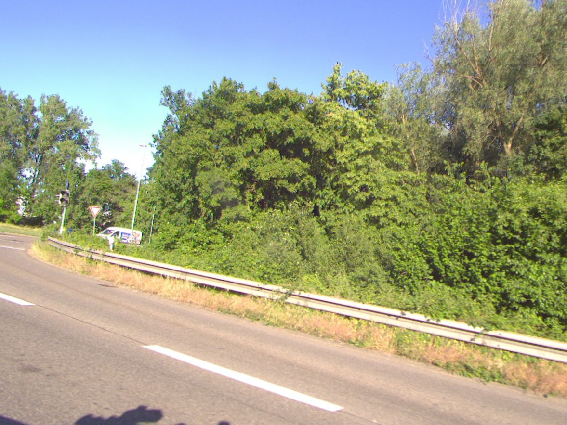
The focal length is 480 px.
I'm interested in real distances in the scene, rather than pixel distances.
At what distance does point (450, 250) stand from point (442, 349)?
14.4 feet

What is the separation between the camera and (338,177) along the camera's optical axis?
85.1ft

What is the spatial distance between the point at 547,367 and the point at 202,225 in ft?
69.4

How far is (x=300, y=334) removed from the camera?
371 inches

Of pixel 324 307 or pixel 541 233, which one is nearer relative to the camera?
pixel 324 307

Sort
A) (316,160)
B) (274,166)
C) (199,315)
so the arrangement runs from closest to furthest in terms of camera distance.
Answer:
(199,315)
(274,166)
(316,160)

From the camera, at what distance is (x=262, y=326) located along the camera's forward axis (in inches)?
395

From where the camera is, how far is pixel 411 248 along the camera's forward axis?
496 inches

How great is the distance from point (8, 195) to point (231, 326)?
283 feet

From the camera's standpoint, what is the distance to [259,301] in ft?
35.5

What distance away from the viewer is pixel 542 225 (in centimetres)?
1111

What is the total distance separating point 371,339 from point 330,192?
1821cm

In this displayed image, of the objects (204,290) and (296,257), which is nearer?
(204,290)

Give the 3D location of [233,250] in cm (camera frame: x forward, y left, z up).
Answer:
(2110, 214, -161)

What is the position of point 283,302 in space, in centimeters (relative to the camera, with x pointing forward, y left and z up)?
(1041, 0, -191)

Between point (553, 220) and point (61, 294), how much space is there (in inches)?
442

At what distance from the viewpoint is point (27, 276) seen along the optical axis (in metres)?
13.0

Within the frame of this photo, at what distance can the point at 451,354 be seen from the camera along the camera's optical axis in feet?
25.4

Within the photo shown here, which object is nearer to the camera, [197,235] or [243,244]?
[243,244]

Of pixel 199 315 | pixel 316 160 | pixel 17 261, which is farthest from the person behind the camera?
pixel 316 160

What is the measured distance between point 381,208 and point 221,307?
1793 cm

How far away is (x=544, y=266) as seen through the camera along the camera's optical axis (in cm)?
1086

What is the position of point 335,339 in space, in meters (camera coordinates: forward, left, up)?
(9.11, -1.02, -2.39)
